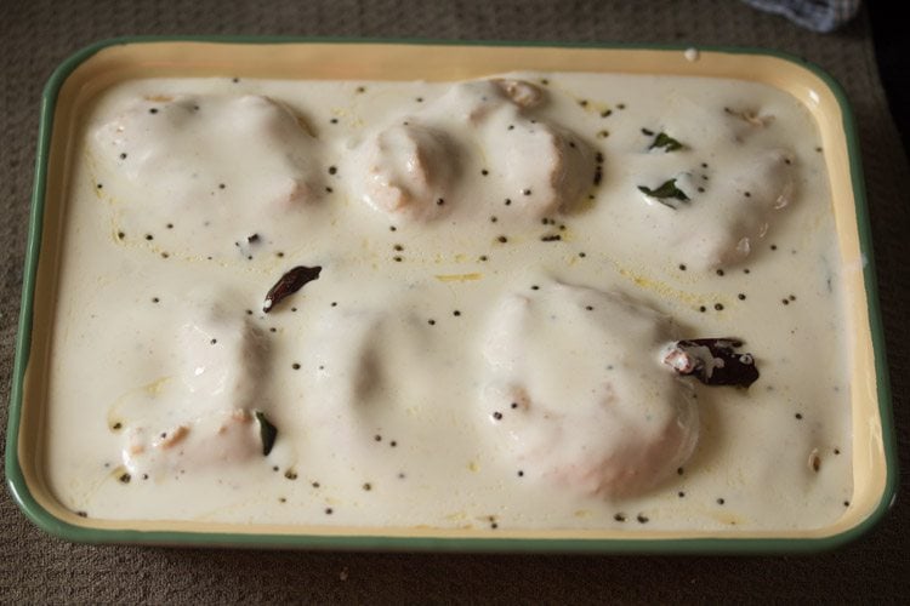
From the lens, the food in tray seen at (454, 309) is about 75.7 centimeters away.
From the lens, pixel (329, 509) is about 72.2 centimeters away.
Looking through the camera, pixel (630, 416) is about 72.5 centimeters away.
The real-world distance between pixel (630, 416) and the food in tray seen at (454, 309) is approximately 8.7 centimeters.
The 3D distance between pixel (45, 489) and pixel (806, 229) comes to 33.3 centimeters.
